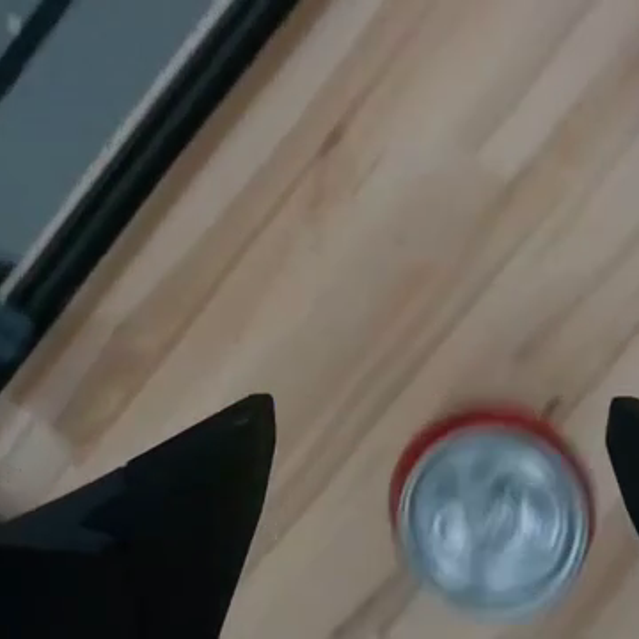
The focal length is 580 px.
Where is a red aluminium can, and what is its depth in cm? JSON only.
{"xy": [490, 497], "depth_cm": 16.4}
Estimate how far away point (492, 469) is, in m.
0.165
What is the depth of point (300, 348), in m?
0.301
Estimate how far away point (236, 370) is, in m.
0.305
